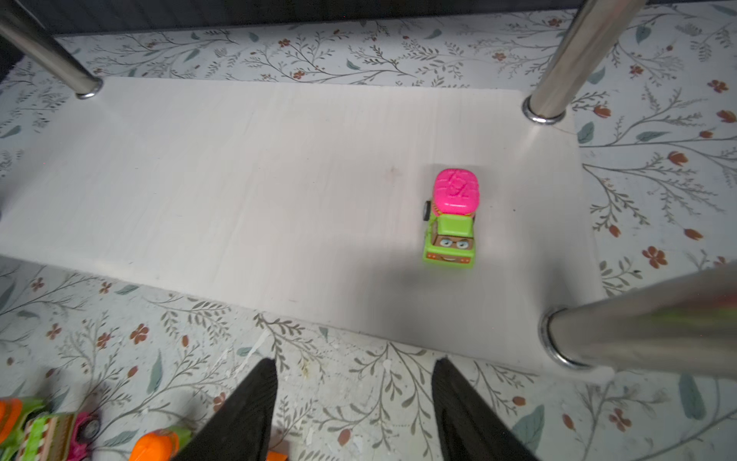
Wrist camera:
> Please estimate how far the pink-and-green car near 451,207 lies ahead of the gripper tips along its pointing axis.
That'd be 72 millimeters.
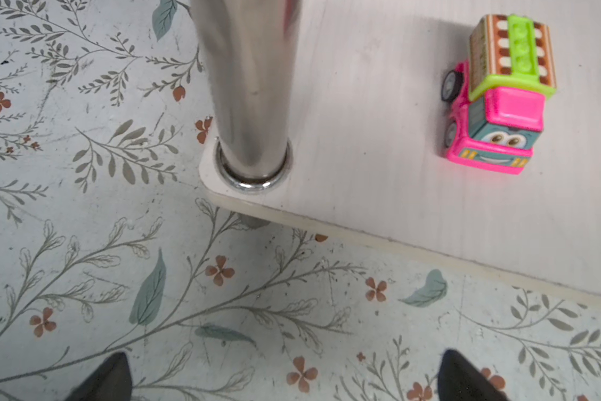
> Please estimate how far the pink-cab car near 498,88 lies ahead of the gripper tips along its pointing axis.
That'd be 64 millimeters.
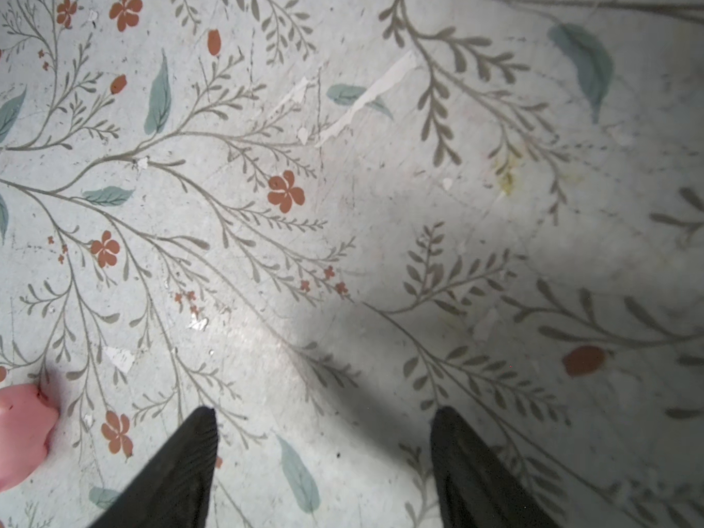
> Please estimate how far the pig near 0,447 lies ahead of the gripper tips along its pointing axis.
That'd be 28 millimeters.
